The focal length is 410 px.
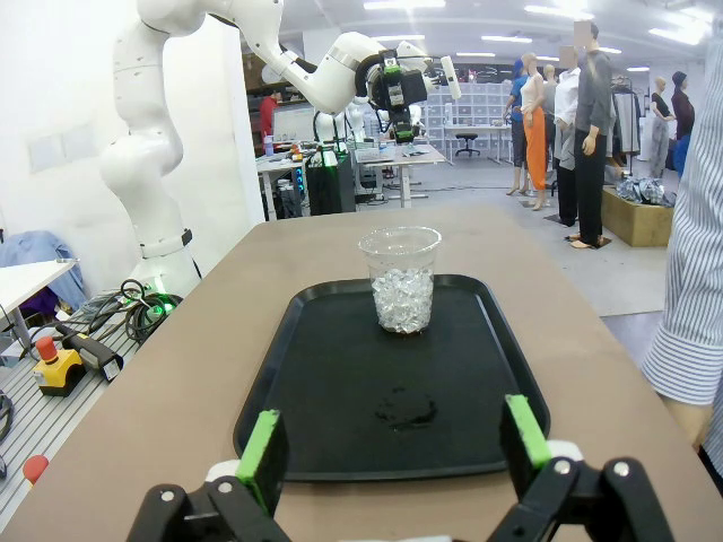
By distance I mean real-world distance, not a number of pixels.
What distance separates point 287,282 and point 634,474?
1.890 ft

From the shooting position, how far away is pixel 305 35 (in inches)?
207.90

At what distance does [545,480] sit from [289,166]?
10.020 ft

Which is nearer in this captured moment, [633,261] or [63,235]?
[63,235]

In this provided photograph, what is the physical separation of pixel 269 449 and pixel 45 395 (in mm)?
743

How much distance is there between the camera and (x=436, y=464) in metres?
0.275

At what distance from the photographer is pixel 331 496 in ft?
0.860

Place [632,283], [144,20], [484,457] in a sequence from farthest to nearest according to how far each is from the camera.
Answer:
[632,283] → [144,20] → [484,457]

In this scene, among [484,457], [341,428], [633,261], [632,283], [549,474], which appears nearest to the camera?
[549,474]

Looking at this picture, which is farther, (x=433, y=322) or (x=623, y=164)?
(x=623, y=164)

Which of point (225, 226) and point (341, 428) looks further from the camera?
point (225, 226)

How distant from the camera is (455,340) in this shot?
419 mm

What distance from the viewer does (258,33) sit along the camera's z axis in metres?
0.685

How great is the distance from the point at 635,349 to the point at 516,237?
1517mm

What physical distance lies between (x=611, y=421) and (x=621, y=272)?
2659 mm

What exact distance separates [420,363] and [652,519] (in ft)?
1.091

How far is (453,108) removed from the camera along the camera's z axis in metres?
5.334

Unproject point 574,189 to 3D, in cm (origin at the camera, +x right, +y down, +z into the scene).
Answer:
(182.7, -79.0, 303.0)

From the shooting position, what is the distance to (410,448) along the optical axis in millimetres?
294

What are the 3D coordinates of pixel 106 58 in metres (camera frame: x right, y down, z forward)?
(-1.284, -1.174, 1.633)

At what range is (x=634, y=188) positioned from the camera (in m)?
2.887

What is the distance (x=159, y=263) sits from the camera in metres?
0.817

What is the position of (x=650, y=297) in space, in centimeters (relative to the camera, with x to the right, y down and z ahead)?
(179.8, 8.1, 205.5)
